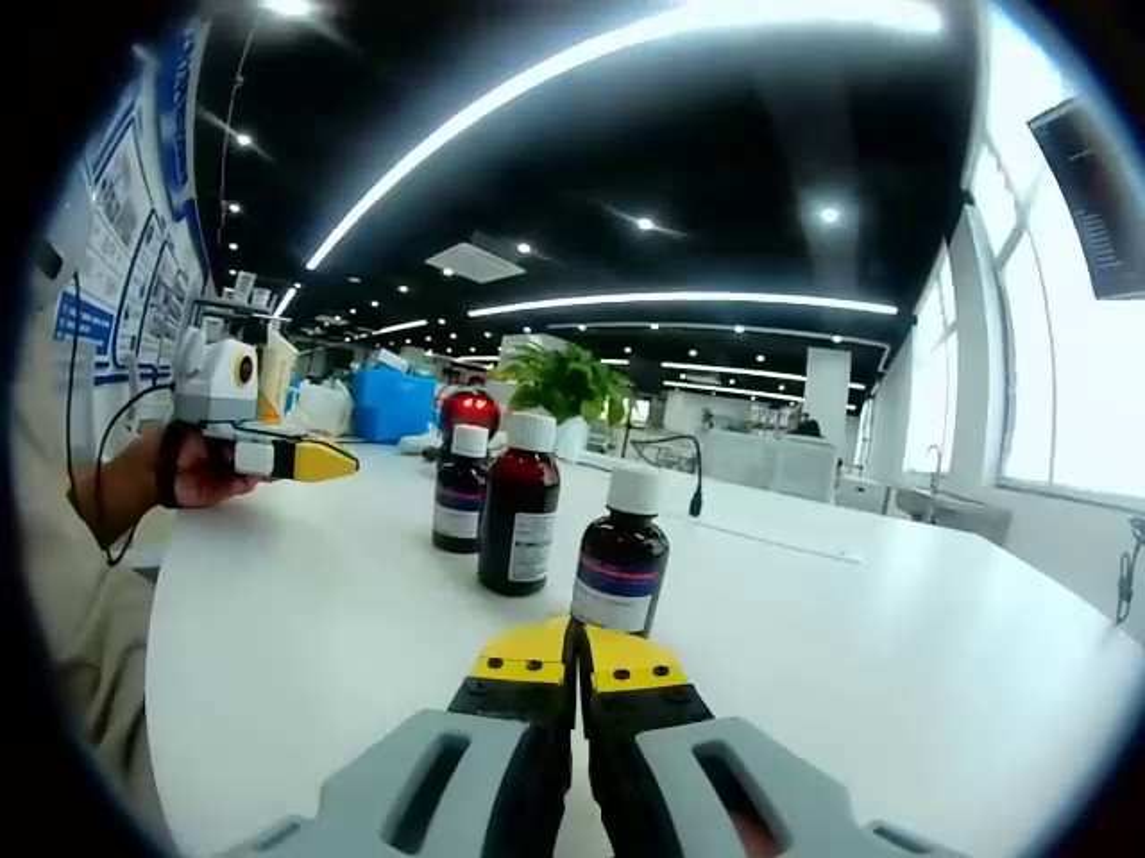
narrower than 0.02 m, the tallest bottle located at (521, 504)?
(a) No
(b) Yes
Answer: (a)
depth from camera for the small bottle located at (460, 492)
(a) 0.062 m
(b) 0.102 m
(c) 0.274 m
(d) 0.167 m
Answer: (c)
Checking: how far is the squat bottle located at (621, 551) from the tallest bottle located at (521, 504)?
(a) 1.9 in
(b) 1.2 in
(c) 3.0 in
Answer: (c)
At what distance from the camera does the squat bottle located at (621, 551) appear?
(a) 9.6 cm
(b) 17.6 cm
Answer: (b)
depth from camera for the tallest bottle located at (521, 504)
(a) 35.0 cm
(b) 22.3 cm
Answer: (b)
